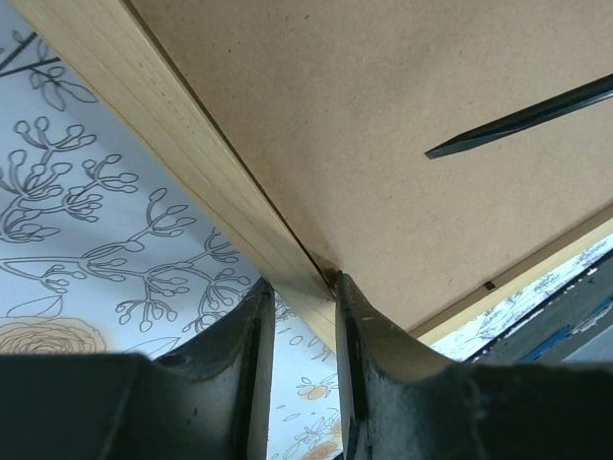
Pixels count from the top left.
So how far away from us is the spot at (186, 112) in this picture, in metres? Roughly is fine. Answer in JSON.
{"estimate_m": 0.09}
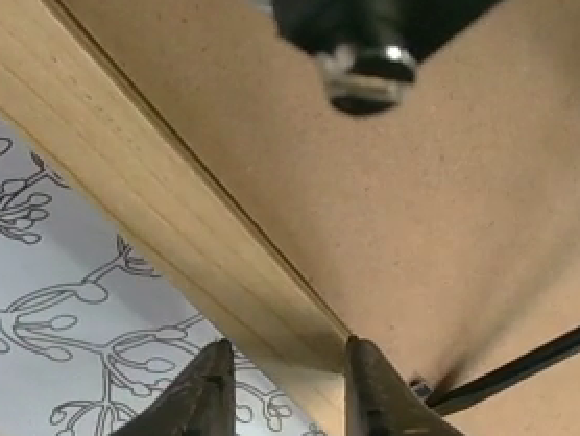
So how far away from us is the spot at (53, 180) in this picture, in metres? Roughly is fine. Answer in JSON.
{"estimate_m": 0.13}
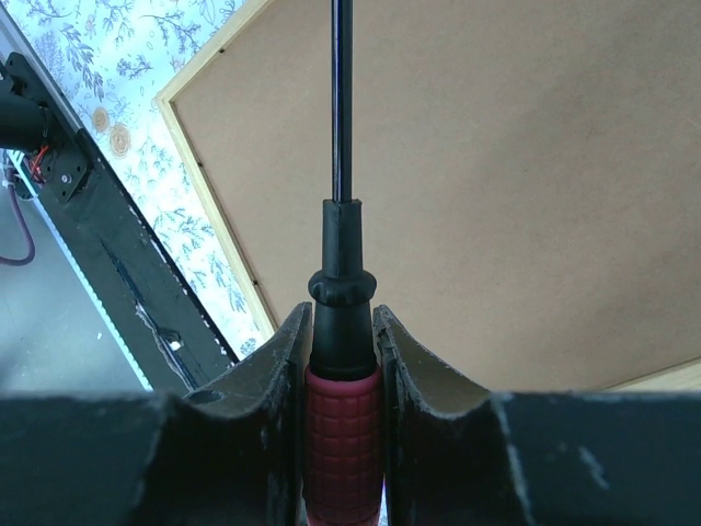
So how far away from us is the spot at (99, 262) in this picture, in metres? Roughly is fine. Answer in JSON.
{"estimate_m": 0.49}
